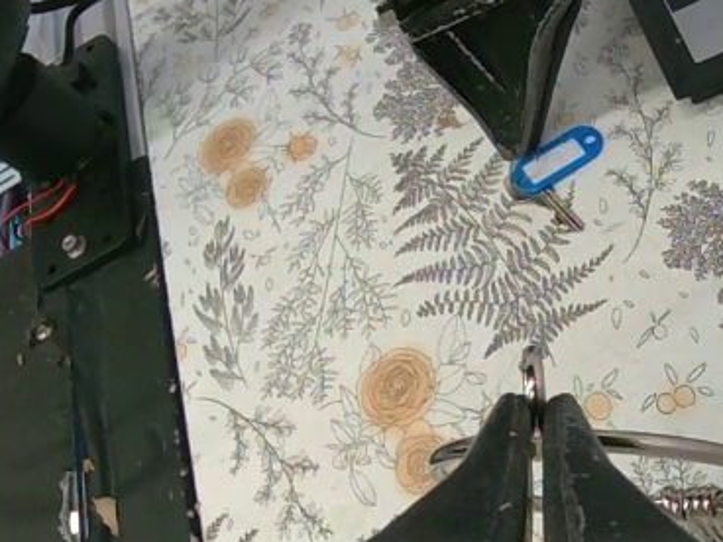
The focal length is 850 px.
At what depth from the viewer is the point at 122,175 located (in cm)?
56.4

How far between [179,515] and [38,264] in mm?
208

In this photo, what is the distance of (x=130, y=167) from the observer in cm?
57.5

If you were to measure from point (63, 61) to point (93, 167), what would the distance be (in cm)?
11.5

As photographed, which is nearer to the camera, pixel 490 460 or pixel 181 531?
pixel 490 460

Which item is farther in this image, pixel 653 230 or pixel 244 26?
pixel 244 26

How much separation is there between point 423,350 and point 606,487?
0.311 meters

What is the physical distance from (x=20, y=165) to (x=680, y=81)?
1.306 feet

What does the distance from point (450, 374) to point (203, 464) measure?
0.135 metres

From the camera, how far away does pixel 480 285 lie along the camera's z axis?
1.327 feet

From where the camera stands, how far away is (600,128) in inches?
16.19

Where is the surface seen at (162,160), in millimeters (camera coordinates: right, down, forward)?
(-119, -68, 569)

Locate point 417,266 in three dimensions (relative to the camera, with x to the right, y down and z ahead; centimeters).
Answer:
(2.9, -0.2, 42.9)

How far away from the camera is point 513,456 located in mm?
108

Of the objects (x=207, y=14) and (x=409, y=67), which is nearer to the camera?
(x=409, y=67)

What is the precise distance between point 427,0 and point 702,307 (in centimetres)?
17.4

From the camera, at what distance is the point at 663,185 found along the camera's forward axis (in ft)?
1.242

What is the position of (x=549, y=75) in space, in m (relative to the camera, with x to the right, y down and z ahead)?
(0.088, -0.092, 0.393)

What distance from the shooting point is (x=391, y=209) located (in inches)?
17.90

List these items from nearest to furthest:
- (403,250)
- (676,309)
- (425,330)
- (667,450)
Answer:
(667,450) → (676,309) → (425,330) → (403,250)

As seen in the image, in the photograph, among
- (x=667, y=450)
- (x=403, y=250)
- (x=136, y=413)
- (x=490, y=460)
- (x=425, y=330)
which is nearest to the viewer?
(x=490, y=460)

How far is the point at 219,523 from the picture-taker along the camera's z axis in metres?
0.417

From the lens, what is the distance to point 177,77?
1.978 feet
